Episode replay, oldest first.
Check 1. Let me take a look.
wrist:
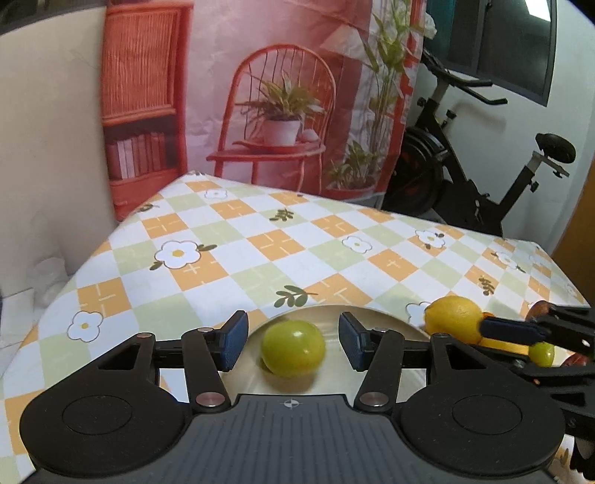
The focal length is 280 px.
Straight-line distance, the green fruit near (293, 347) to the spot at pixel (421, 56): 140 cm.
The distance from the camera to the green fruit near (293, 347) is 19 cm.
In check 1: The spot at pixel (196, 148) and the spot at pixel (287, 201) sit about 39 cm from each other.
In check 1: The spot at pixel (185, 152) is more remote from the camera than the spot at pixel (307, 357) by 49 cm.
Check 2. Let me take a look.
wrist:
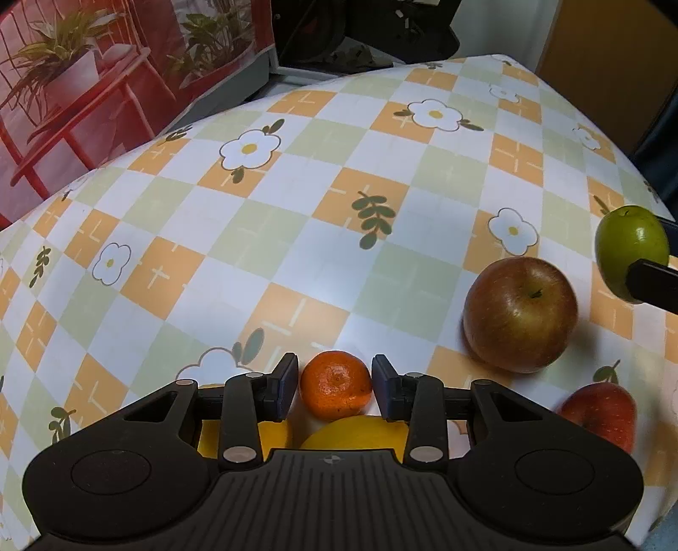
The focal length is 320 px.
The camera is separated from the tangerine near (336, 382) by 15 cm.
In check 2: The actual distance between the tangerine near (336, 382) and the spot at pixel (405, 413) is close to 5 cm.
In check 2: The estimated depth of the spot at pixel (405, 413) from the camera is 10 cm.
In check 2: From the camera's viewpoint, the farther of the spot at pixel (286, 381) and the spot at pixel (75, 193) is the spot at pixel (75, 193).
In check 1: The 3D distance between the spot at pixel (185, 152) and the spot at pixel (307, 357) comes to 67 cm.
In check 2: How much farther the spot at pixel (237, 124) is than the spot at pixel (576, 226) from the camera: 7 cm.
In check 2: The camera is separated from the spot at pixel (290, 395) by 13 cm.
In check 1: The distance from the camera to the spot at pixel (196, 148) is 69 cm.
